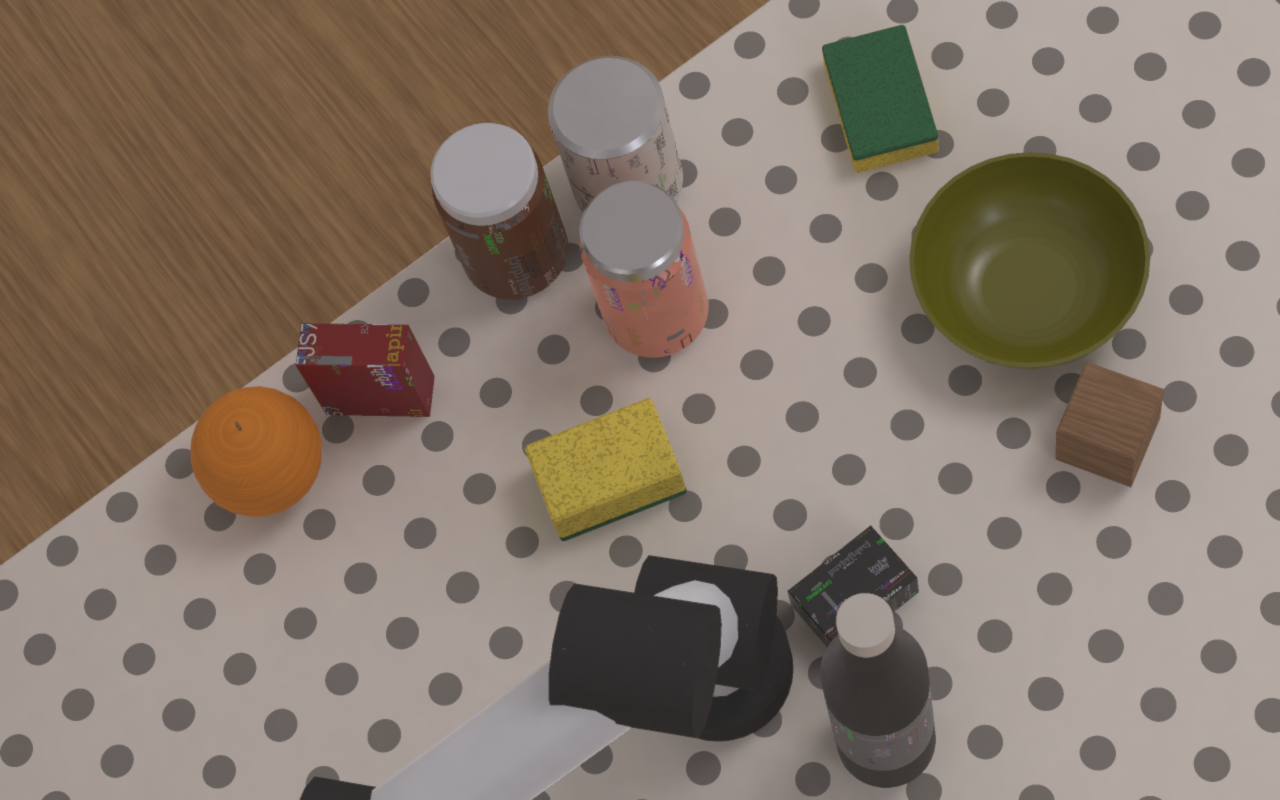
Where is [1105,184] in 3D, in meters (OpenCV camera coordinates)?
(0.294, -0.136, 1.698)

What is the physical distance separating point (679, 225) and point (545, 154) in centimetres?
121.7

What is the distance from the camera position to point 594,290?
168.2 cm

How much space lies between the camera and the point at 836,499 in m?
1.687

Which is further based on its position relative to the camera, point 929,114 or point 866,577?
point 929,114

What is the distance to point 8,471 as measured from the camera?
277.3 centimetres

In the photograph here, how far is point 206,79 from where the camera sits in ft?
9.597

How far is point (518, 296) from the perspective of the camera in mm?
1761

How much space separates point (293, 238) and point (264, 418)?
3.864 ft

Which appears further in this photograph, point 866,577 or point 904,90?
point 904,90

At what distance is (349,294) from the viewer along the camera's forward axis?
2.800m

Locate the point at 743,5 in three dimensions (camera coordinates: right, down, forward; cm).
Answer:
(11.0, -42.1, 287.2)

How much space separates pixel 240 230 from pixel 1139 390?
56.04 inches

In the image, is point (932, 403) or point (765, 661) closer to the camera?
point (765, 661)

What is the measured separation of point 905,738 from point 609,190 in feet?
1.255

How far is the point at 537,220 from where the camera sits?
5.551ft

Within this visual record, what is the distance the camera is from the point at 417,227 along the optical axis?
2820 millimetres
